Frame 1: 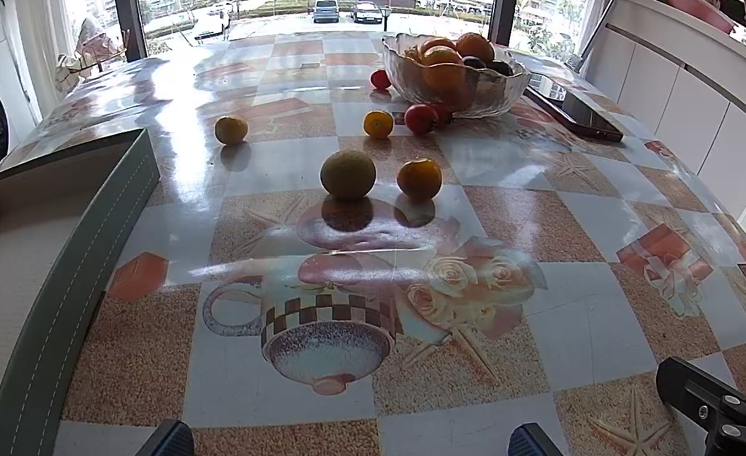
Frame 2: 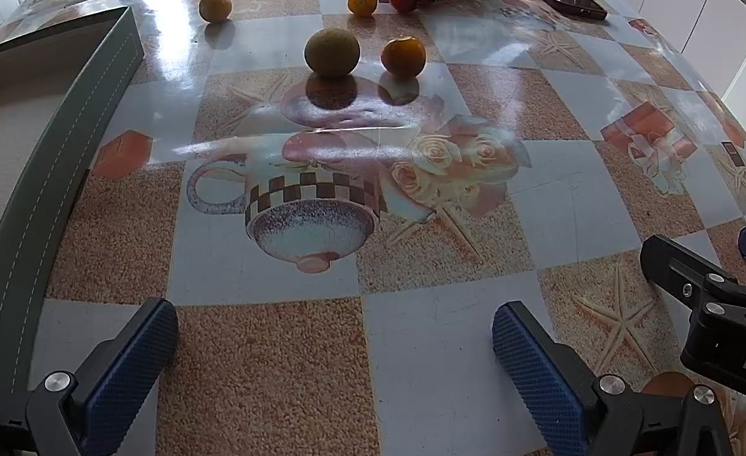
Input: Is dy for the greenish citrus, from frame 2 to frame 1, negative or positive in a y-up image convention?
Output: negative
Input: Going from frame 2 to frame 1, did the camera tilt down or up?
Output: up
